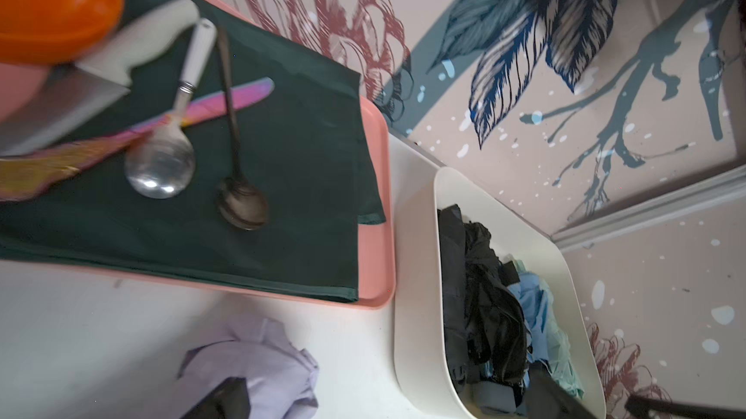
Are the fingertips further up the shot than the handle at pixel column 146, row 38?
no
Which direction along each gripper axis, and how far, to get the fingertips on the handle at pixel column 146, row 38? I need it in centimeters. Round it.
left 19 cm; up 11 cm; forward 20 cm
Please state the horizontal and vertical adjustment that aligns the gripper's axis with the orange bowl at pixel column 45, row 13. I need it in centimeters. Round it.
left 20 cm; up 11 cm
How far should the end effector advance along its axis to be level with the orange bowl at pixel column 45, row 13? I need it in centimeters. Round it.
14 cm
